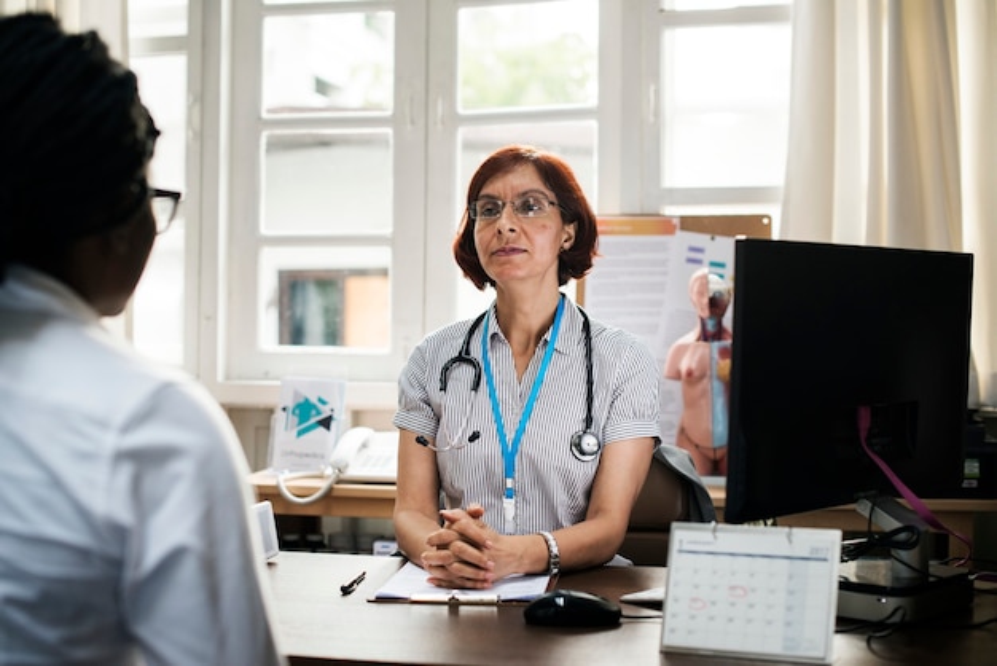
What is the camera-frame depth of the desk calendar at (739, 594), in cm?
136.0
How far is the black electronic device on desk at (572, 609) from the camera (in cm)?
144.5
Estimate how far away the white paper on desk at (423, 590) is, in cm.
162.9
